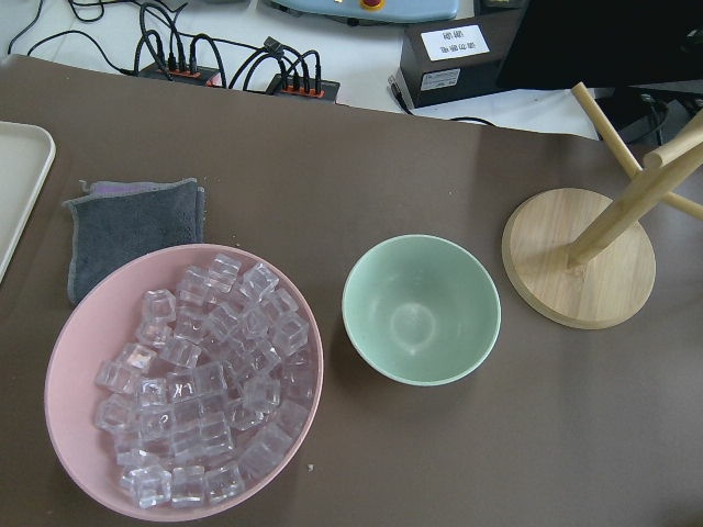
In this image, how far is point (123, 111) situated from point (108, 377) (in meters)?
0.315

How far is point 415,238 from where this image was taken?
0.456 metres

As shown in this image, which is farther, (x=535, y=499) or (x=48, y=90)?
(x=48, y=90)

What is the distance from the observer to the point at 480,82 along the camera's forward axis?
2.281 feet

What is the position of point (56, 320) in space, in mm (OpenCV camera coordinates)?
(-279, 55, 478)

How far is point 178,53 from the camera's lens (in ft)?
2.226

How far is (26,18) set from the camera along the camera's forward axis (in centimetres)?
76.6

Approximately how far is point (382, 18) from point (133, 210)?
459 millimetres

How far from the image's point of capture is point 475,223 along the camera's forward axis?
52.7 centimetres

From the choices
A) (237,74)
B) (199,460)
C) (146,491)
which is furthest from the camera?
(237,74)

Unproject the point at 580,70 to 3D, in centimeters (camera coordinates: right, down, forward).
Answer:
(24.6, -20.7, 54.8)

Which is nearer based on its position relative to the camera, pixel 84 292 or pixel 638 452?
pixel 638 452

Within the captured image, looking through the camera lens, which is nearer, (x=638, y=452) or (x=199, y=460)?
(x=199, y=460)

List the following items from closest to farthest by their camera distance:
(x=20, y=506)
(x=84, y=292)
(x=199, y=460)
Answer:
(x=199, y=460) → (x=20, y=506) → (x=84, y=292)

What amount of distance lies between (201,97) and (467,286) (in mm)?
370

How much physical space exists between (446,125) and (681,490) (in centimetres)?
41.6

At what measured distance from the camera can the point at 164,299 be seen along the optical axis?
42.5 centimetres

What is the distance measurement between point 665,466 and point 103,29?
0.891 metres

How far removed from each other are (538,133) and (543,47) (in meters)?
0.094

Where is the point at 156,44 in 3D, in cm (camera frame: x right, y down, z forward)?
(-26.0, -28.9, 67.3)

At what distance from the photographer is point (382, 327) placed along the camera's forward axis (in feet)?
1.532

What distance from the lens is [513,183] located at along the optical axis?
21.51 inches

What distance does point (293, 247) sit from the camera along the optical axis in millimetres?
513
